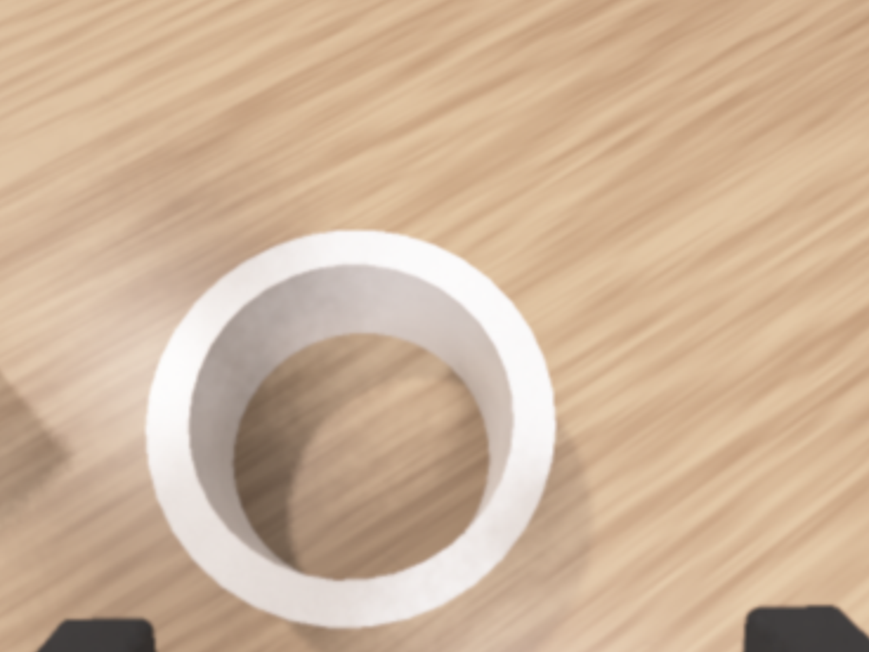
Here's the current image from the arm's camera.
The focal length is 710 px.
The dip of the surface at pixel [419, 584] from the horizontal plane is 0°.
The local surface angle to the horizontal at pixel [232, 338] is 90°.
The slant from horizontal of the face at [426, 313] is 90°.
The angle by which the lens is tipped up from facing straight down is 22°.
